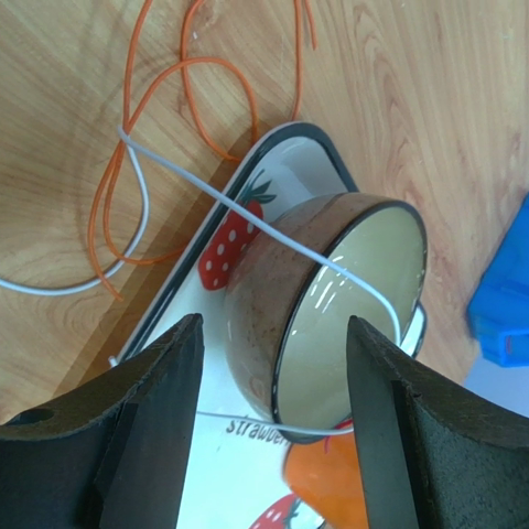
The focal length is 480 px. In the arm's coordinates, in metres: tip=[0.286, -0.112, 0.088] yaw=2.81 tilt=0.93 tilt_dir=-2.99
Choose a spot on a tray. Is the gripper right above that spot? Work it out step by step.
Tray: at (235, 487)
Going straight down, the gripper lands at: (122, 250)
Error right in the picture ≈ 0.057 m
Error up in the picture ≈ -0.208 m
Picture right, in the arm's axes = (cos(yaw), sin(yaw)) = (cos(2.81), sin(2.81)) = (-0.946, 0.326)
Picture up, in the arm's axes = (-sin(yaw), cos(yaw)) = (-0.326, -0.946)
Move = error right × picture right + error up × picture up = 0.057 × (-0.946, 0.326) + (-0.208) × (-0.326, -0.946) = (0.014, 0.215) m
New position = tip + move = (0.286, -0.112) + (0.014, 0.215) = (0.300, 0.103) m
Distance to move = √(0.014² + 0.215²) = 0.215 m
Lined up (within 0.02 m)? 0.215 ≥ 0.02, so no
